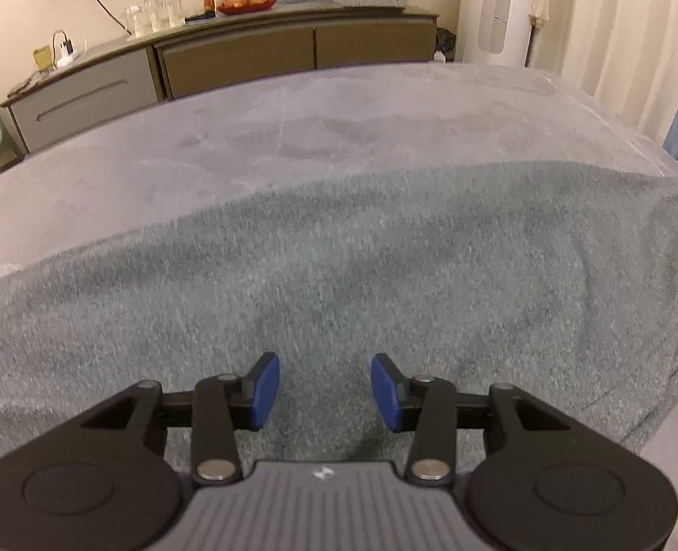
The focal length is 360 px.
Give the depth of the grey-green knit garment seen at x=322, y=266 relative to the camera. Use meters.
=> 0.22 m.
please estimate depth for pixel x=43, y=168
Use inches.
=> 14 in.
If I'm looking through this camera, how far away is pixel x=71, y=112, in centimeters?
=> 98 cm.
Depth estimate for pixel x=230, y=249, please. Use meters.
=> 0.24 m.
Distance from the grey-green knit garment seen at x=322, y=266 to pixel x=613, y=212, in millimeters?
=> 313 mm.
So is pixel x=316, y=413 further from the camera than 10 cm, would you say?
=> Yes.
